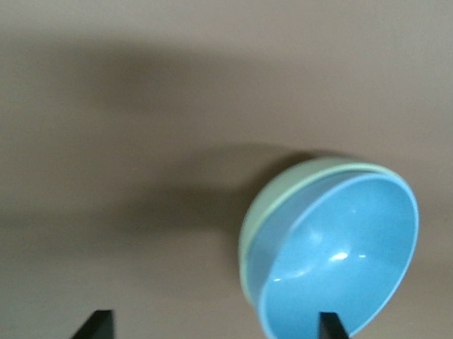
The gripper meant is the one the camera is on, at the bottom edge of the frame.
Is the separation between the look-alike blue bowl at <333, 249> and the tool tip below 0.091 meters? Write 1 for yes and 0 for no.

0

